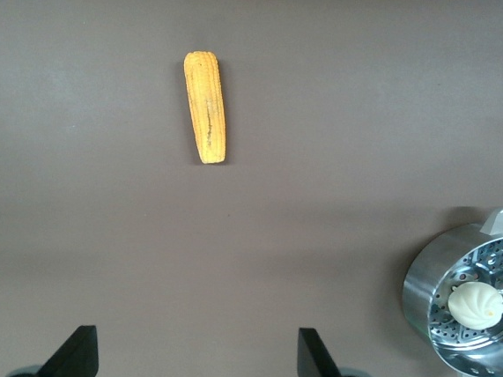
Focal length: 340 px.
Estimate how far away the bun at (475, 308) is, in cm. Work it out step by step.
True size ~ 7.9 cm
Edges: (475, 282), (475, 329)
Size in the image = 329 - 282 = 47 px
Distance = focal length * true size / size in the image = 340 * 7.9 / 47 = 57.1 cm
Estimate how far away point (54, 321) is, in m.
0.587
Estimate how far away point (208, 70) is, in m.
0.459
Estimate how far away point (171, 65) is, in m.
0.504
